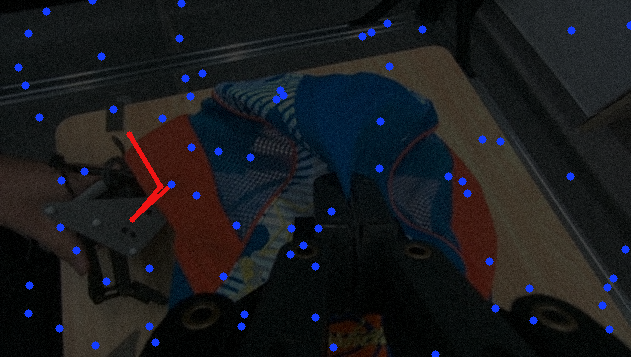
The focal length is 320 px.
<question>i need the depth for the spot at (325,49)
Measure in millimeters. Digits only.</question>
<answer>1351</answer>
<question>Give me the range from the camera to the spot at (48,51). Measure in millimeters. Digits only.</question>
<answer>1194</answer>
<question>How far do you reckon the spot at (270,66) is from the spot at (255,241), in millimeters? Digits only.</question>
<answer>1260</answer>
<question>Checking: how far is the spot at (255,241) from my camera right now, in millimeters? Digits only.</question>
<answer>129</answer>
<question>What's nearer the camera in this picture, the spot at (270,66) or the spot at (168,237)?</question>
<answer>spot at (168,237)</answer>
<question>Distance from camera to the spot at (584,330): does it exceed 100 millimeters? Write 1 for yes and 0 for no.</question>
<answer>0</answer>
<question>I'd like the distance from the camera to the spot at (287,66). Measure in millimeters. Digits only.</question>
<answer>1296</answer>
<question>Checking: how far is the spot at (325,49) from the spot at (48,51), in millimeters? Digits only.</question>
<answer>1047</answer>
